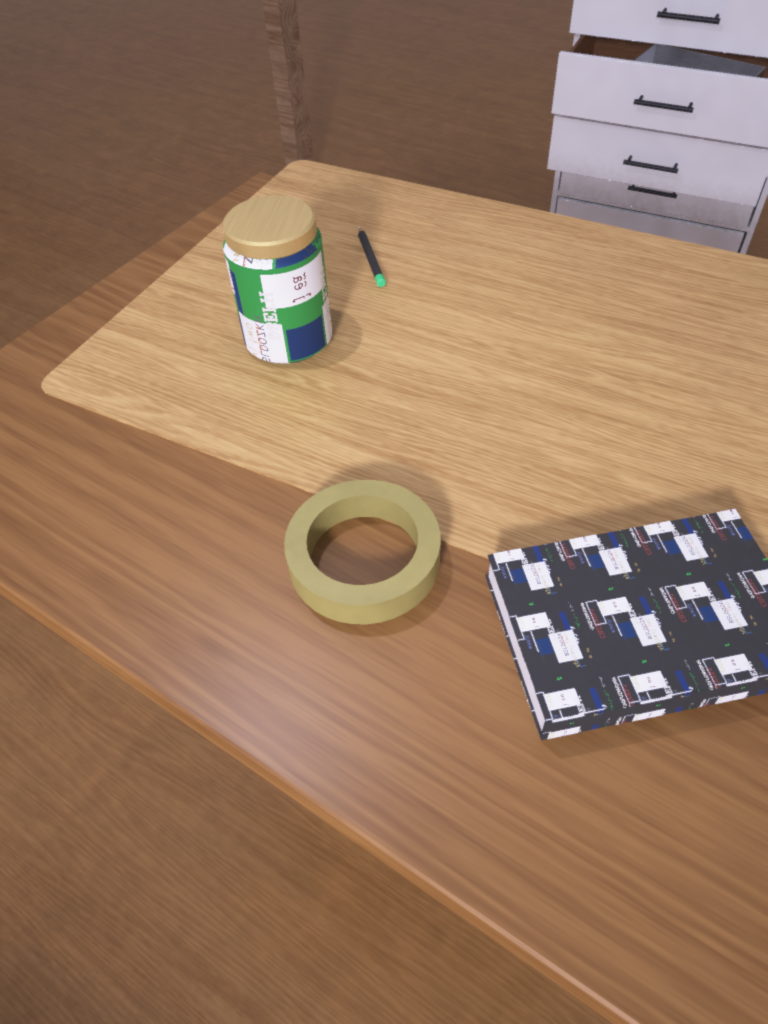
depth to pixel column 689, row 599 = 476 mm.
depth to the pencil at column 371, row 258 = 755 mm.
depth to pixel column 571, row 166 = 1914 mm.
depth to the jar at column 278, row 277 = 598 mm.
depth to pixel column 299, row 337 = 647 mm.
